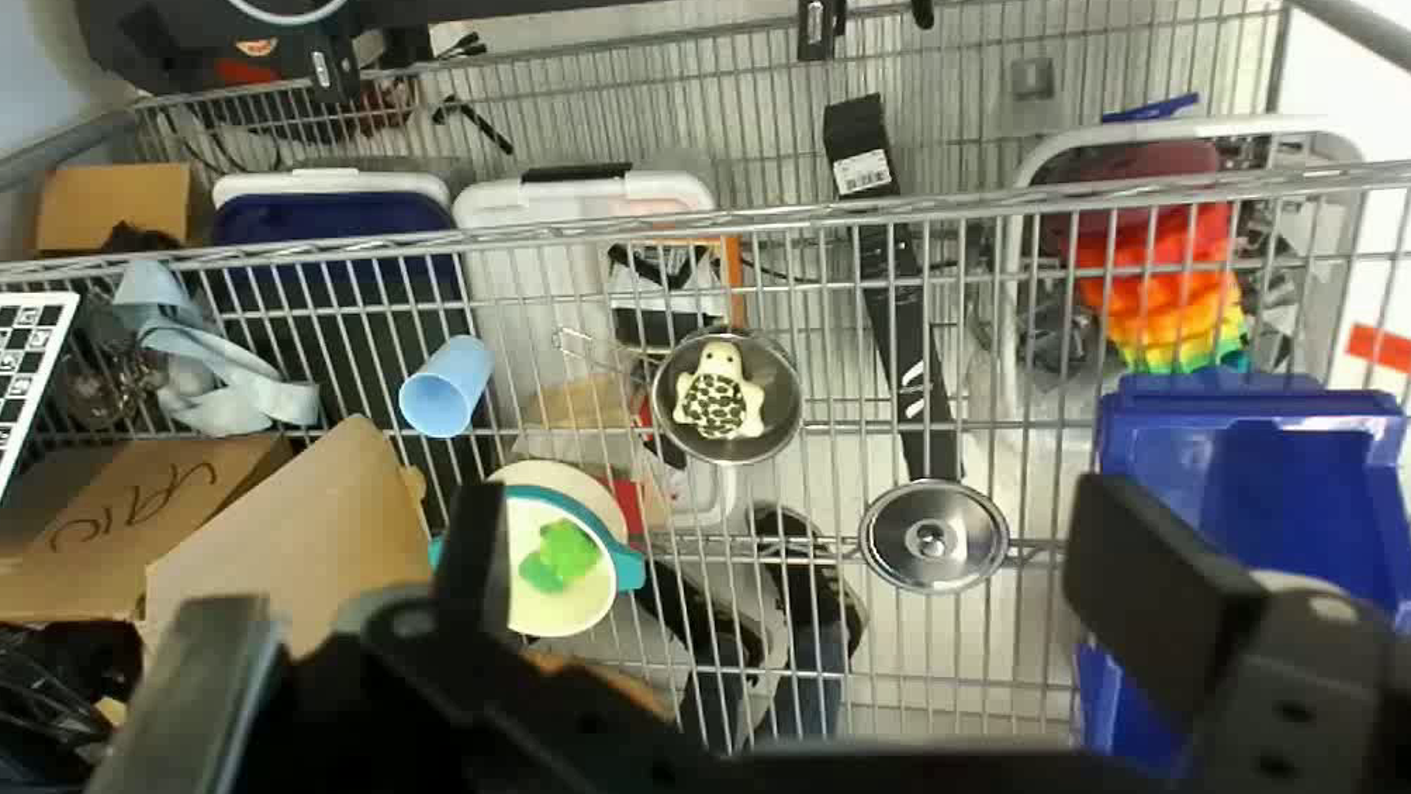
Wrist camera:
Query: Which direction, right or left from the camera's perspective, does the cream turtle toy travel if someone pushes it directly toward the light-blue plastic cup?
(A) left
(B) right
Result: A
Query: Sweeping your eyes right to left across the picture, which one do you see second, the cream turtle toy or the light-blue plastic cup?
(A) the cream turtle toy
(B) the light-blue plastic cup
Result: B
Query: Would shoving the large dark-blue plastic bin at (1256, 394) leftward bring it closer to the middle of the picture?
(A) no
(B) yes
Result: B
